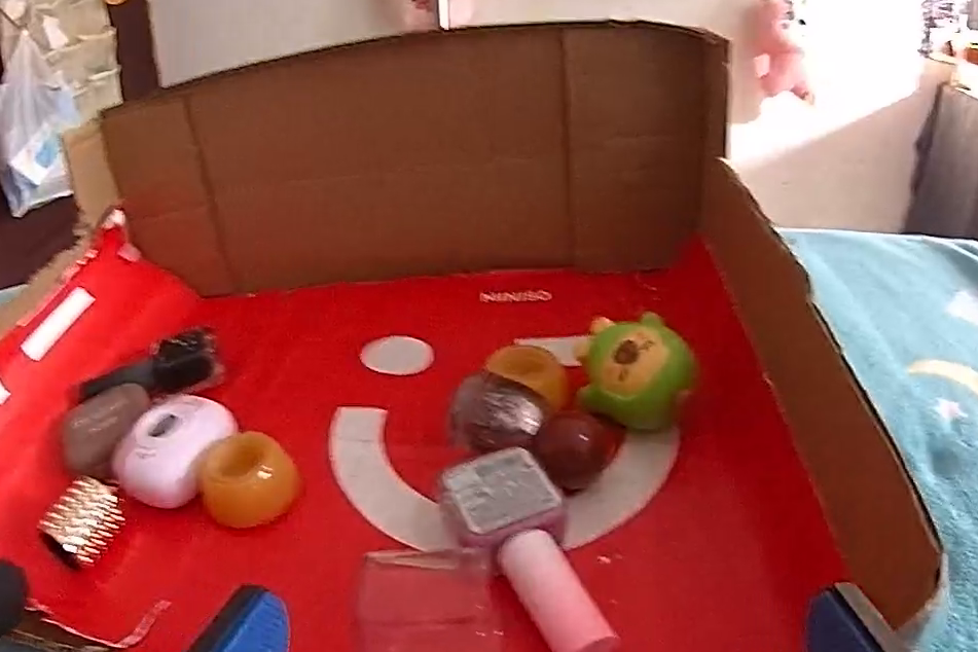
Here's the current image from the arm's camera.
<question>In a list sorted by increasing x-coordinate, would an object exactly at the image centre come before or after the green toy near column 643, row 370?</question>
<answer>before</answer>
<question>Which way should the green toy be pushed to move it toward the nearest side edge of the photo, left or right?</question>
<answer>right</answer>
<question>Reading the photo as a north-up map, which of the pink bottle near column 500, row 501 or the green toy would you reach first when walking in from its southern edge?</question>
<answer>the pink bottle</answer>
